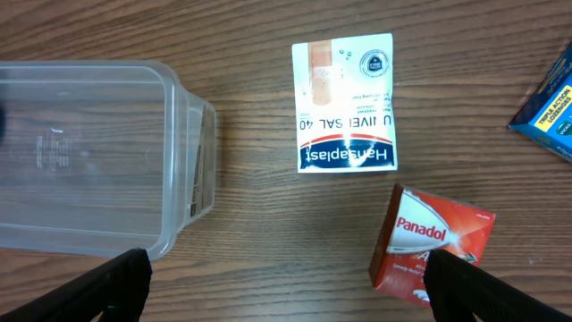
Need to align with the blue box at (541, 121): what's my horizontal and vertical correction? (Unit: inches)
7 inches to the right, 0 inches up
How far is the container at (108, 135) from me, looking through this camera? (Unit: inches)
12 inches
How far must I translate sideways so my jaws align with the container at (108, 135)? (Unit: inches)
7 inches to the left
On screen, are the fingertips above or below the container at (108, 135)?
below
